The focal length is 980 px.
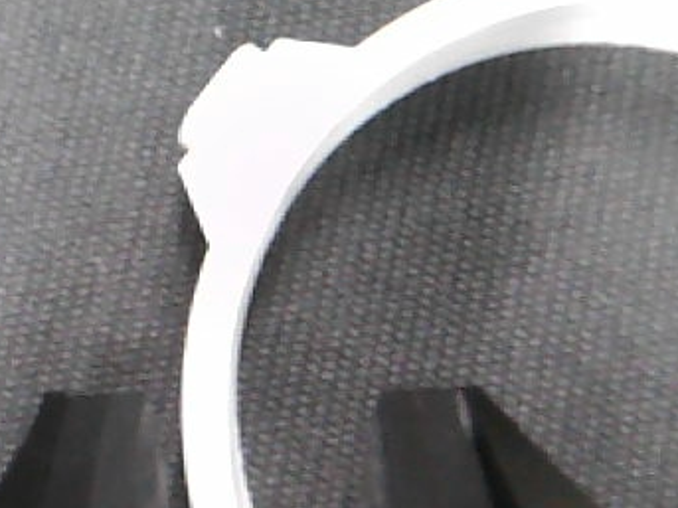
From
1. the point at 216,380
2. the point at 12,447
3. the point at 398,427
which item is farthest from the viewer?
the point at 12,447

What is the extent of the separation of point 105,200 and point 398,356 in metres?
0.05

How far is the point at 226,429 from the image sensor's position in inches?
5.00

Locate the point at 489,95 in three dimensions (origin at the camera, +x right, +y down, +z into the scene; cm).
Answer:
(2.3, -2.5, 15.4)

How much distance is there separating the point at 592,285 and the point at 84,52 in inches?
3.39

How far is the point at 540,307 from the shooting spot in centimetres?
15.1

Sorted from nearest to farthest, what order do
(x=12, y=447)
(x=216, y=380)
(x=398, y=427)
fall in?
1. (x=398, y=427)
2. (x=216, y=380)
3. (x=12, y=447)

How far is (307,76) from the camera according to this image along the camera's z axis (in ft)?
0.45

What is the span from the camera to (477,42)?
13.8 cm

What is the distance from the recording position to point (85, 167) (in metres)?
0.15

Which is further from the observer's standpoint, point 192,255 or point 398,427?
point 192,255

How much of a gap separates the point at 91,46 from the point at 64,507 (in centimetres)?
8.3

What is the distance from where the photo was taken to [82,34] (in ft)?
0.49

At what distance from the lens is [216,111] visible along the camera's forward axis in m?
0.14

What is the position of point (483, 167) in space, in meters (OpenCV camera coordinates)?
(0.022, -0.014, 0.153)

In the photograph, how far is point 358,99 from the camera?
134 mm

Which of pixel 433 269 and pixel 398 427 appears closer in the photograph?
pixel 398 427

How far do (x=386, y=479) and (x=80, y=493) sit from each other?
0.03 m

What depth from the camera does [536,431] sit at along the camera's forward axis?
0.488 ft

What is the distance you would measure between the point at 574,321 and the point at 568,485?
5.5 centimetres

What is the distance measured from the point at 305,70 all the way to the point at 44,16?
4.6 cm

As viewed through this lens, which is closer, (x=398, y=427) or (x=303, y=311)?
(x=398, y=427)

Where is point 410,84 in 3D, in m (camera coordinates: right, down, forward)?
(0.010, -0.024, 0.138)
